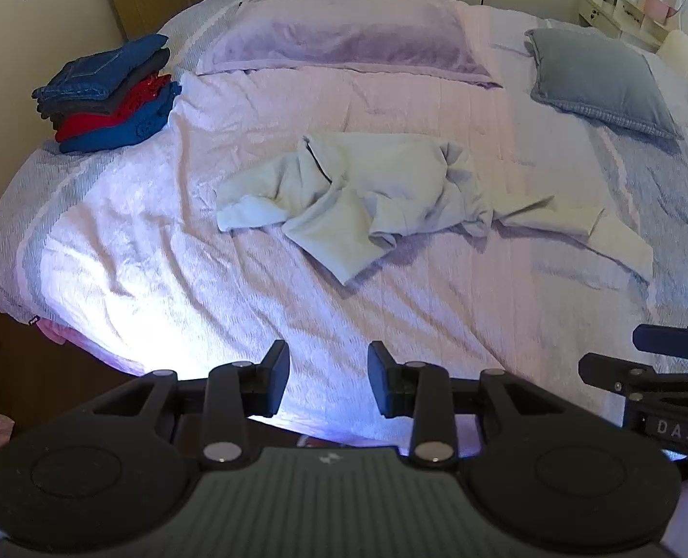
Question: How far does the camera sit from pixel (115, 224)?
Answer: 51.7 cm.

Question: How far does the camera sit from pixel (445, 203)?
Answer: 47.7 cm.

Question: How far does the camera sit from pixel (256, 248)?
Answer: 48.5 cm.

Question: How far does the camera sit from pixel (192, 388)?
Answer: 8.8 cm.

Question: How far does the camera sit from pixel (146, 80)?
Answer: 63.4 cm.

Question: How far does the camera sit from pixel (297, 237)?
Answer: 46.9 cm.

